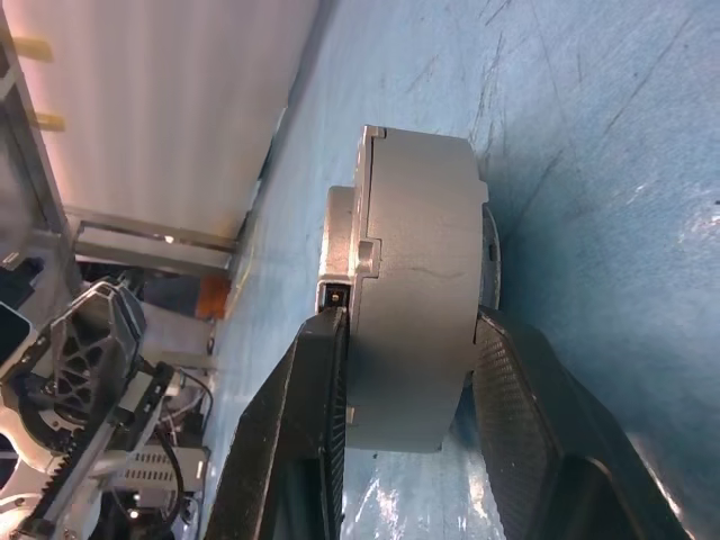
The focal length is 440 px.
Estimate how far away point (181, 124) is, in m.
0.853
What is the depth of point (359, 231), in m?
0.093
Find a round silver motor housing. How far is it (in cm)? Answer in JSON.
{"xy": [406, 242], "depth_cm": 9.2}
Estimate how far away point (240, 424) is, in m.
0.068
